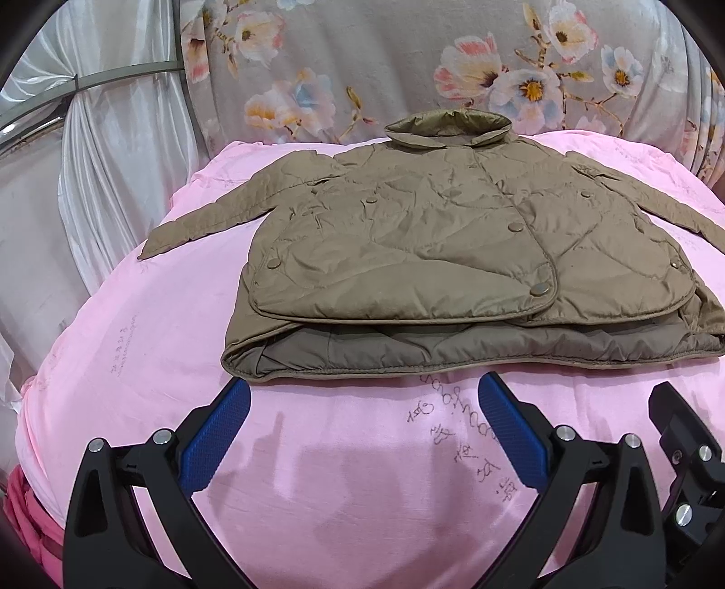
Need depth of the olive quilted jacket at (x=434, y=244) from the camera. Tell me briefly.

The camera sees the olive quilted jacket at (x=434, y=244) at a depth of 0.225 meters.

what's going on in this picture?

a gripper with blue pads is held in front of an olive quilted jacket laid out on a pink sheet, with a grey floral cloth behind it.

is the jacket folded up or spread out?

it's spread out flat with its sleeves out to the sides.

